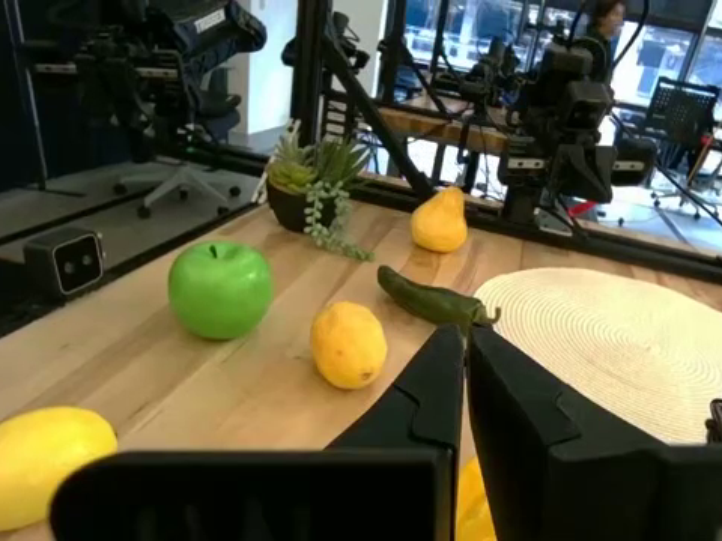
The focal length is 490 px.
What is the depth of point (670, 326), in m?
0.547
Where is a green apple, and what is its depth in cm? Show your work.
Position in the image: (221, 278)
Endpoints: (221, 242), (221, 338)
Size in the image = 338 − 242 = 96 px
Physical size ≈ 7.6 cm
Distance from the camera = focal length × physical size ÷ size in the image = 490 × 7.6 ÷ 96 = 38.8 cm
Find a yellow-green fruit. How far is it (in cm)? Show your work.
Position in the image: (348, 340)
Endpoints: (349, 302), (349, 388)
Size in the image = 388 − 302 = 86 px
Physical size ≈ 6.4 cm
Distance from the camera = focal length × physical size ÷ size in the image = 490 × 6.4 ÷ 86 = 36.5 cm
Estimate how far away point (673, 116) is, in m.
3.641
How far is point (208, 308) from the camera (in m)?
0.372
